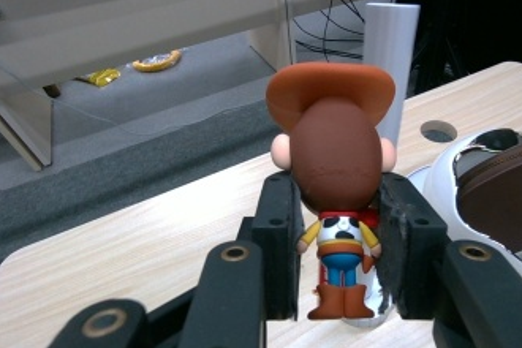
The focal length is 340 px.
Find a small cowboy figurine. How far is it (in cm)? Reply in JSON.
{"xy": [336, 181], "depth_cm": 9.3}
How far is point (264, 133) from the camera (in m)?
1.616
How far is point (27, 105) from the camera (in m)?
1.556
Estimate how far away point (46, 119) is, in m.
1.728
